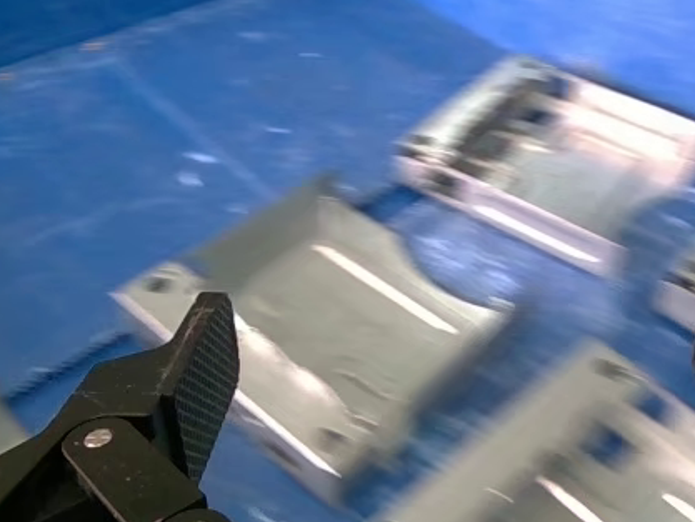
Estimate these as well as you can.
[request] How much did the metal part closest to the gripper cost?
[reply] Can't tell from a photo.
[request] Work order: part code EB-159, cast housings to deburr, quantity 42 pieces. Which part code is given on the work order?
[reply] The part code is EB-159.
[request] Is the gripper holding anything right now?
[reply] It doesn't appear to be holding anything, though its black finger is right by one of the grey metal parts.
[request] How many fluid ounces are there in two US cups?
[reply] Two US cups hold 16 US fluid ounces.
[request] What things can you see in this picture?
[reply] Several grey metal parts on a scuffed blue surface, and part of a black gripper.
[request] Not the pixel distance, the real one: how far is point (424, 512) from point (250, 489)?
[reply] Close to 6.6 cm.
[request] Figure out whether point (250, 489) or the accessories at (334, 317) is nearer the camera.
[reply] Should be point (250, 489).
[request] How much is the distance from the accessories at (334, 317) to point (662, 492)?
[reply] 13.7 cm or so.
